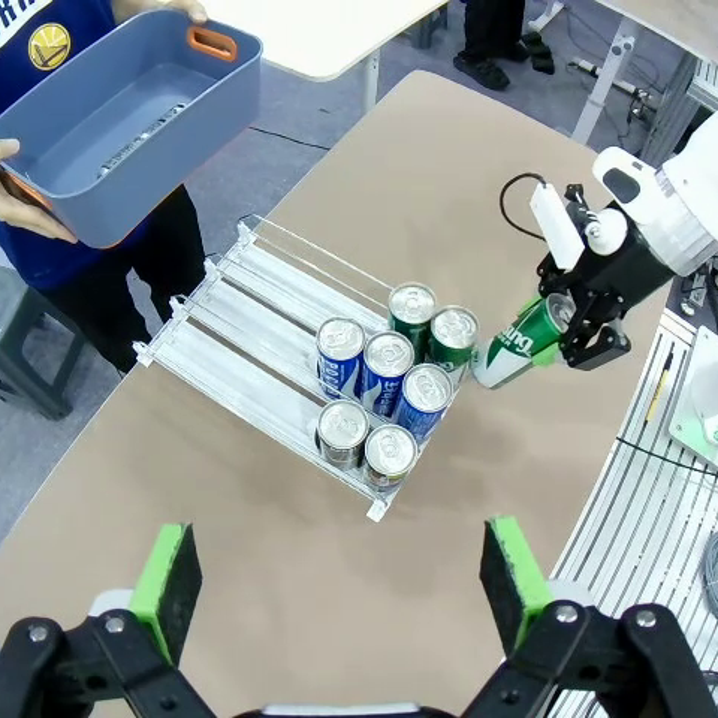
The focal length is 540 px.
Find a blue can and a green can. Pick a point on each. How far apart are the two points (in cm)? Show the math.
Blue can: at (424, 400), depth ~ 52.9 cm
Green can: at (410, 299), depth ~ 57.5 cm
Offset across the image ~ 10.5 cm
Depth offset = 57.5 - 52.9 = 4.6 cm
Total distance = sqrt(offset across the image**2 + depth offset**2) = sqrt(10.5**2 + 4.6**2) = 11.5 cm
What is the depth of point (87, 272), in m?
0.831
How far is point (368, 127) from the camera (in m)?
0.868
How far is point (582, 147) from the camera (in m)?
0.870
